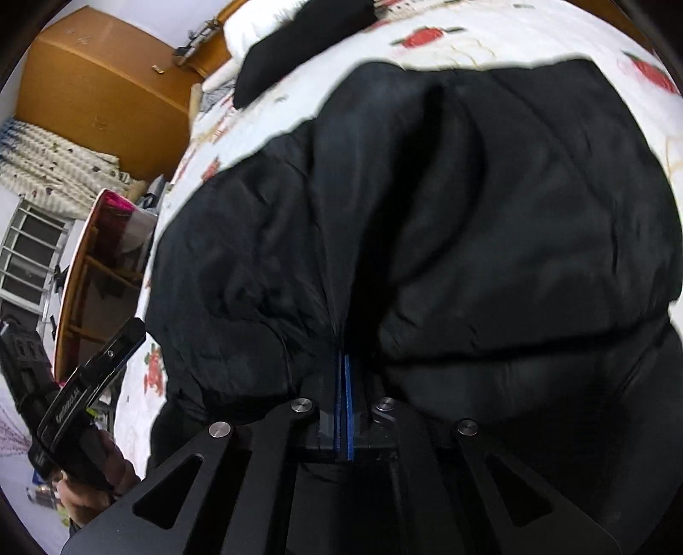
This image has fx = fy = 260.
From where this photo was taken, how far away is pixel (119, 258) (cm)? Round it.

103 centimeters

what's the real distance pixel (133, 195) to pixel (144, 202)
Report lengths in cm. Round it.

12 centimeters

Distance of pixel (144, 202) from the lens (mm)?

1166 millimeters

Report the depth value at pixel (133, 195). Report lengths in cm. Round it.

116 centimeters

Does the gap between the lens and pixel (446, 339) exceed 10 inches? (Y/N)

N

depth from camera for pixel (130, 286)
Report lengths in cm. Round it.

109 centimeters

